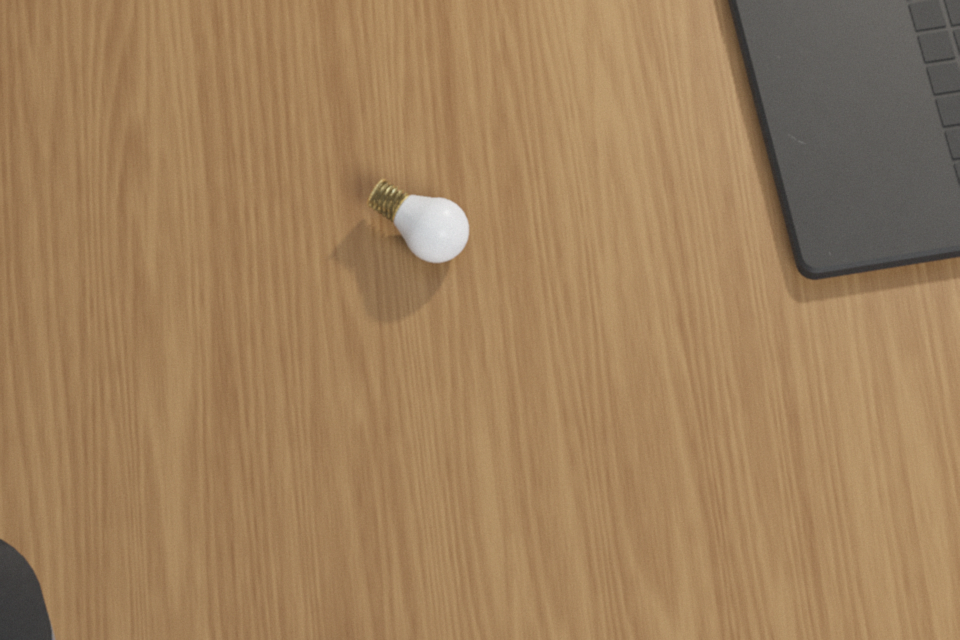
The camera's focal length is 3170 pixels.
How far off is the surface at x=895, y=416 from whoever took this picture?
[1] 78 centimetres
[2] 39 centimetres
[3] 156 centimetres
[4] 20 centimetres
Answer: 3
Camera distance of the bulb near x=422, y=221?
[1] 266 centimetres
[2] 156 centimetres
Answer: 2
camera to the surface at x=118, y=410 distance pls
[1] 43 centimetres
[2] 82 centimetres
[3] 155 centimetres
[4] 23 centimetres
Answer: 3
